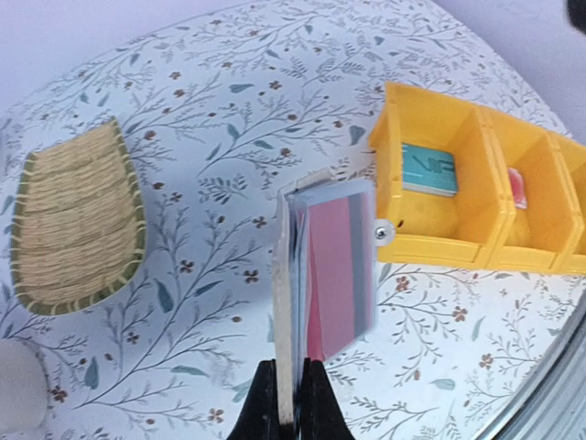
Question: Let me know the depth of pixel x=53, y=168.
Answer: 11.4 inches

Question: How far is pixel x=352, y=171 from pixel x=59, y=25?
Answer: 18.8 inches

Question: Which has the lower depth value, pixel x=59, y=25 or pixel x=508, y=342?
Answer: Pixel x=508, y=342

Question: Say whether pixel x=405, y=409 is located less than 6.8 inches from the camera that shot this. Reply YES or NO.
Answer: NO

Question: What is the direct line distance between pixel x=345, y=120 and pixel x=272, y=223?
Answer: 6.4 inches

